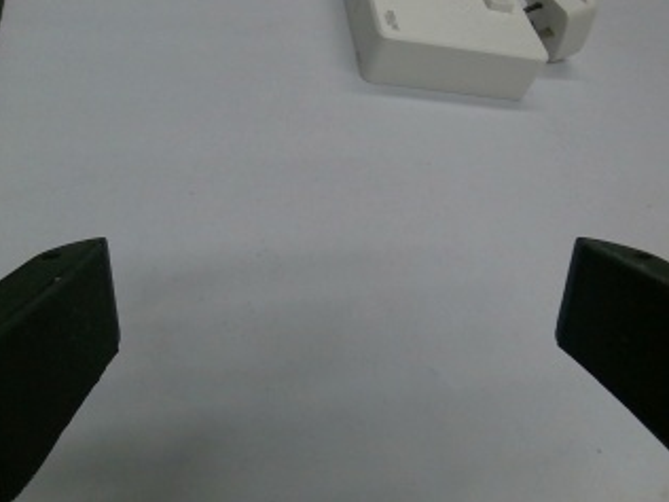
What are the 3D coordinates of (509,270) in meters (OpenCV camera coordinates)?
(0.066, 0.007, 0.178)

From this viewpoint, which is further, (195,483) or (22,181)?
(22,181)

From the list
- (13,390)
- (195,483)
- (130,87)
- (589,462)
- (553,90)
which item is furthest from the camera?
(553,90)

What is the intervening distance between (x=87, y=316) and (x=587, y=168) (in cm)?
22.4

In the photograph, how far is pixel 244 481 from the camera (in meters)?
0.118

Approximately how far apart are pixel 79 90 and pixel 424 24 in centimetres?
15.2

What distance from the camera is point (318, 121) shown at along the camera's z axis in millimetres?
196

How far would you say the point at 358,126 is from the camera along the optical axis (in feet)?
0.658

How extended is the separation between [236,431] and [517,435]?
0.281 feet

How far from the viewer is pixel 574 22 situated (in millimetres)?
242

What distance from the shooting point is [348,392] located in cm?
13.8

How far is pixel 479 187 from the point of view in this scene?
198mm

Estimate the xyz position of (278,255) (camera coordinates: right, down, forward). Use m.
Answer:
(-0.019, 0.001, 0.156)

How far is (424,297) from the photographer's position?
6.37 inches

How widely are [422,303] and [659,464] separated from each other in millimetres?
88

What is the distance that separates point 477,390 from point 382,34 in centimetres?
15.1

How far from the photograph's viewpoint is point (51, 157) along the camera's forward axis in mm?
154

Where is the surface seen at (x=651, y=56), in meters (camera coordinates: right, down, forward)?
(0.201, -0.124, 0.303)

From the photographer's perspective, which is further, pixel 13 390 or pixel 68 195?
pixel 68 195

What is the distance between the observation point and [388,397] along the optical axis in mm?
140

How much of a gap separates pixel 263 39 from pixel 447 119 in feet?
0.315

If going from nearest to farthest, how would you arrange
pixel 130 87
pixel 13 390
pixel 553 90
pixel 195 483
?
1. pixel 13 390
2. pixel 195 483
3. pixel 130 87
4. pixel 553 90
